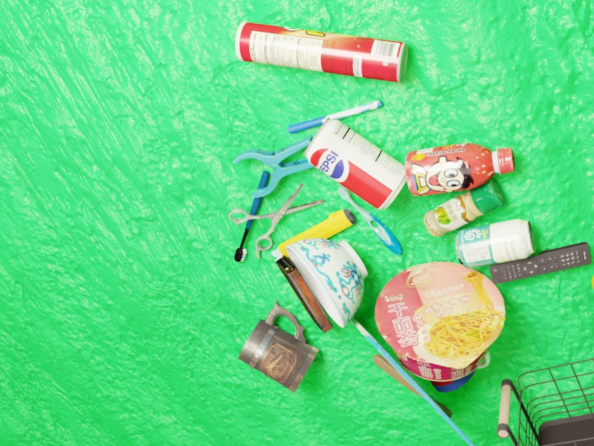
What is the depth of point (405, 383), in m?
1.04
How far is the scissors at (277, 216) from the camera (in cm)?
96.2
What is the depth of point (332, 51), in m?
0.79
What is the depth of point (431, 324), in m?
0.86
